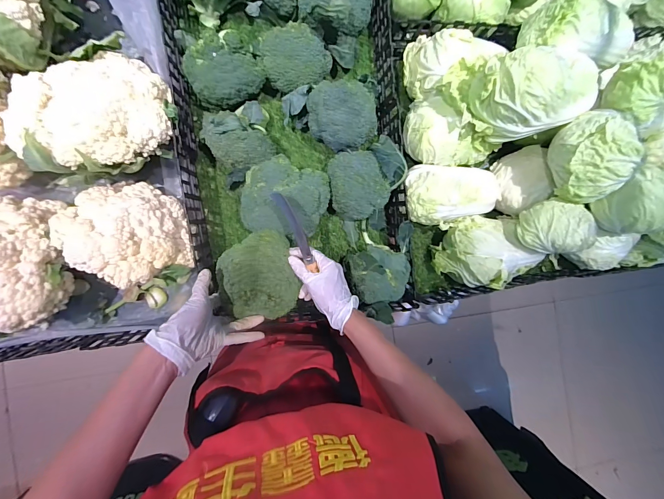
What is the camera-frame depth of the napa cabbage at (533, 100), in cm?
51.4
